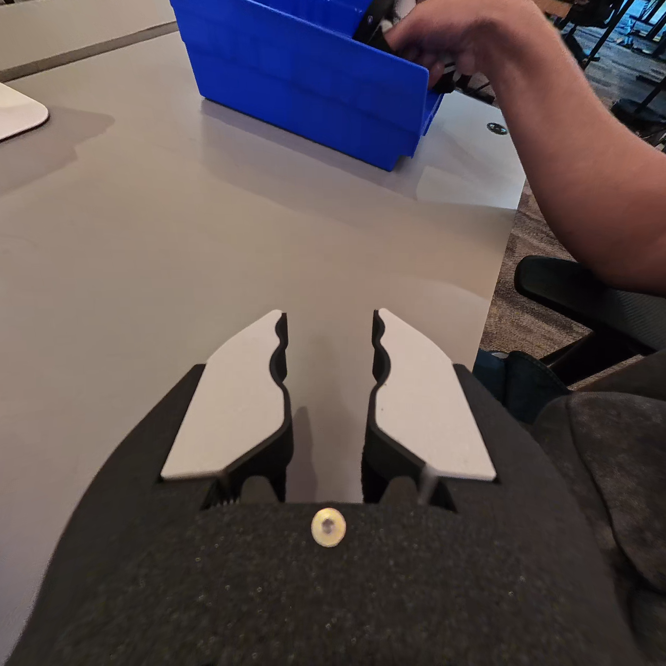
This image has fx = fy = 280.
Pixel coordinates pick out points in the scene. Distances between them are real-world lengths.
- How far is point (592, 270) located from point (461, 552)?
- Looks like 0.426 m.
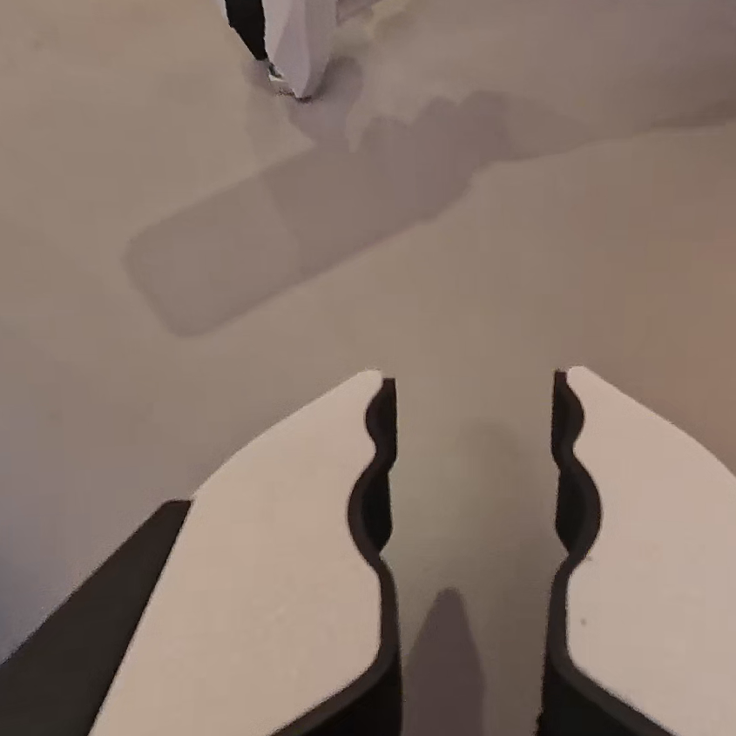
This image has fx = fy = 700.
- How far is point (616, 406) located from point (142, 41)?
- Looks like 0.280 m.
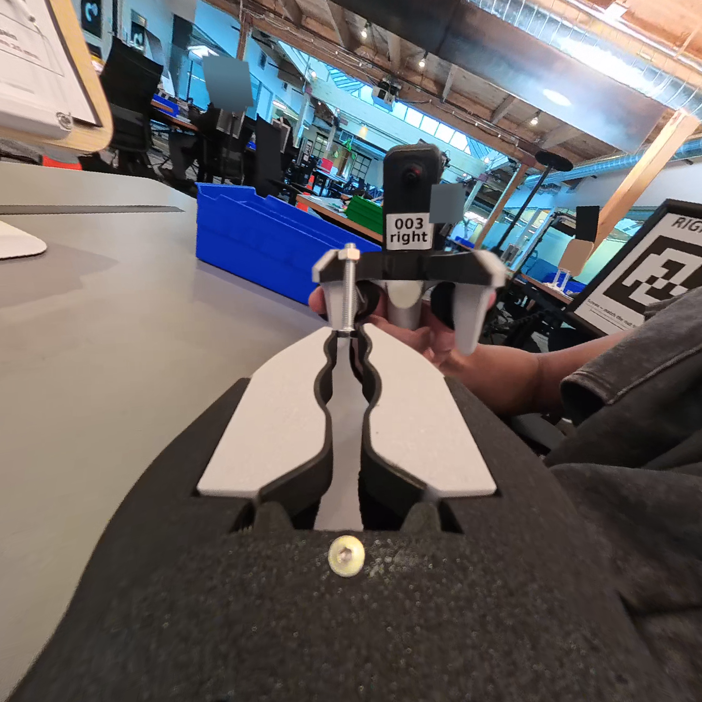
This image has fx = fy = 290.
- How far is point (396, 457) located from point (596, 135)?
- Looks like 5.121 m.
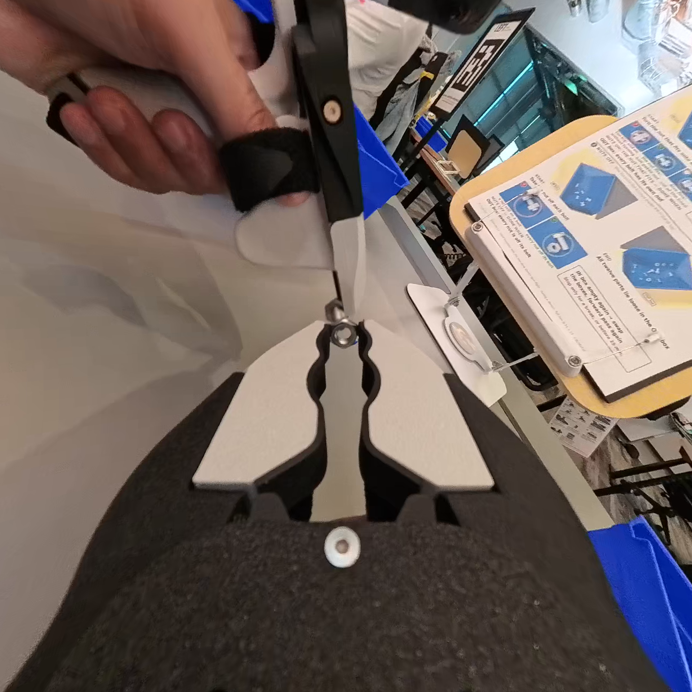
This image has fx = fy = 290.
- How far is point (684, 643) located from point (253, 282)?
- Looks like 0.493 m.
